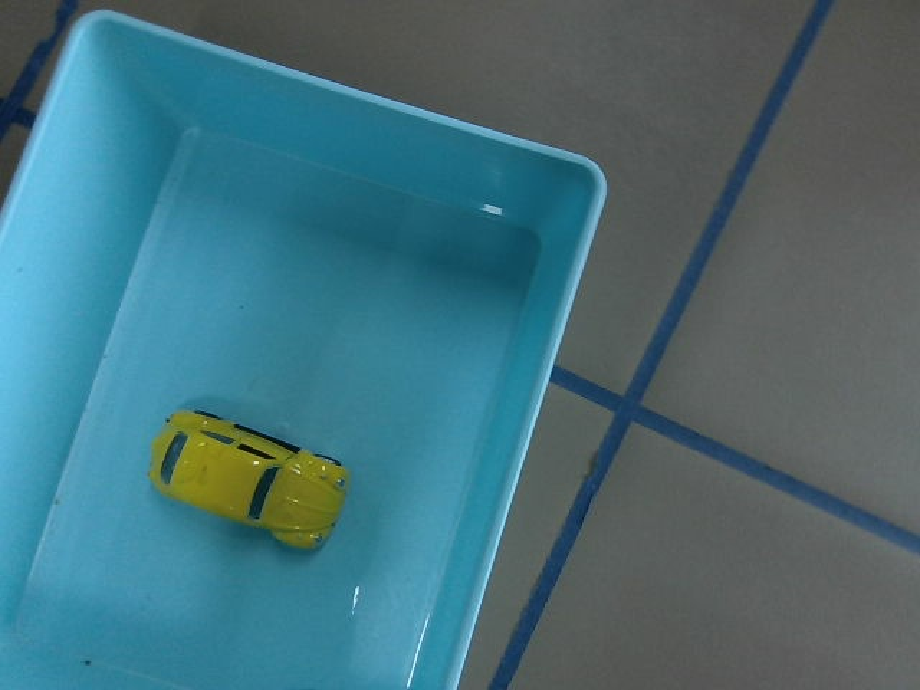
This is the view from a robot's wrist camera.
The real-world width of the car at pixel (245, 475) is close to 4.9 centimeters.
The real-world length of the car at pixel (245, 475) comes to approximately 10.5 centimeters.
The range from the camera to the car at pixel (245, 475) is 34.0 centimeters.
